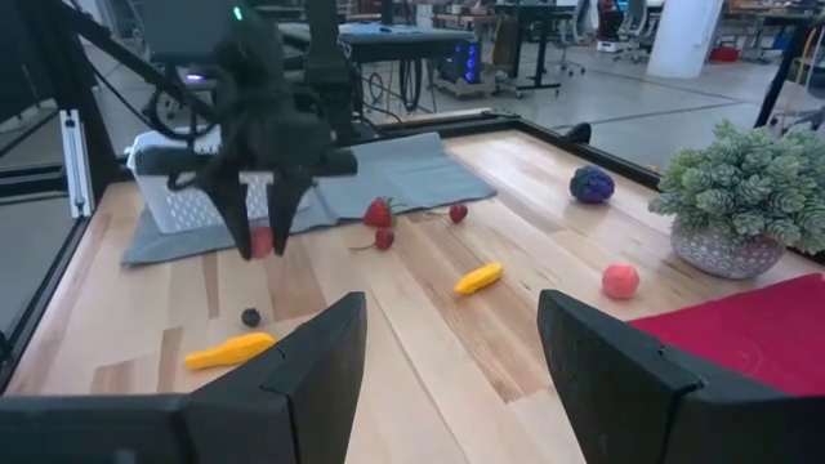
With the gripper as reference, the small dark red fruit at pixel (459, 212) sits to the right.
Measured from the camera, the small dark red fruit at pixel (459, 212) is 50 centimetres away.
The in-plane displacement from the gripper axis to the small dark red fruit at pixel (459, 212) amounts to 4 centimetres right and 10 centimetres down.
